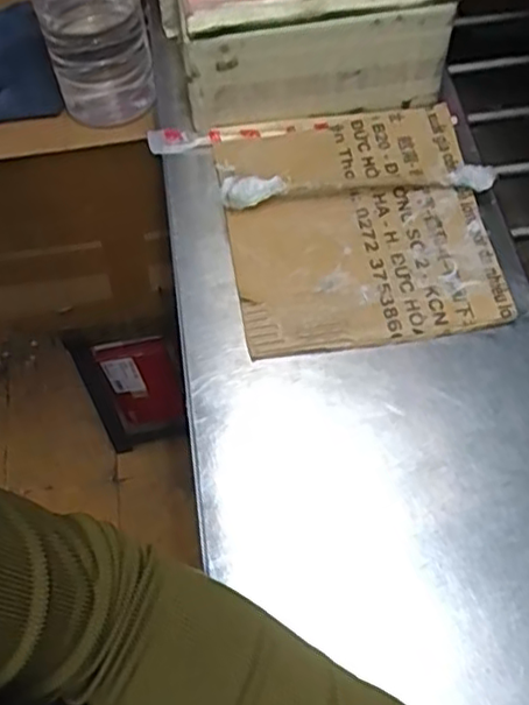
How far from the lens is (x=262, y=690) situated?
30.9 cm

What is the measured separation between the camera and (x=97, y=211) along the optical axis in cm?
77.9

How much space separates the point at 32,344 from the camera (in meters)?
1.407

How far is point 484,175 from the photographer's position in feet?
1.707

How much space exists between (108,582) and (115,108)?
0.539m

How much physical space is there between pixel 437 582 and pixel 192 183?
34.2 centimetres

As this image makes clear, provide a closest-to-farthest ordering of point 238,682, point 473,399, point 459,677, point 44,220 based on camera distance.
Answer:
point 238,682 < point 459,677 < point 473,399 < point 44,220

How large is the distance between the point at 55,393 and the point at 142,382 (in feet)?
1.028

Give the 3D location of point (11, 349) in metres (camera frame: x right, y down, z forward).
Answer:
(-0.508, -0.005, 1.417)

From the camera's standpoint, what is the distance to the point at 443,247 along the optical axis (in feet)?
1.640

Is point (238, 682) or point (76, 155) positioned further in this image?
point (76, 155)

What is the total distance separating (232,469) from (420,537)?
11.6 centimetres

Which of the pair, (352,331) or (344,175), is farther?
(344,175)

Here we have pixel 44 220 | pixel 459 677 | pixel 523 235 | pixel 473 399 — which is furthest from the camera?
pixel 44 220

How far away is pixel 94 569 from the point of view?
30.9 centimetres

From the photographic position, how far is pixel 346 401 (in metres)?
0.452

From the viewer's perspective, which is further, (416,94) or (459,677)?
(416,94)

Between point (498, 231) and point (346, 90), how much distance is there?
157mm

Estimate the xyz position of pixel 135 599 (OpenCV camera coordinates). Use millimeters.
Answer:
(-59, 113, 316)

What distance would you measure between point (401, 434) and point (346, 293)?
10.3 centimetres

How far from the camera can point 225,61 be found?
0.526 m

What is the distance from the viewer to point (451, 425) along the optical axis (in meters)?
0.440

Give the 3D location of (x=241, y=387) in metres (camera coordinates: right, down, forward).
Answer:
(-0.015, 0.023, 0.459)
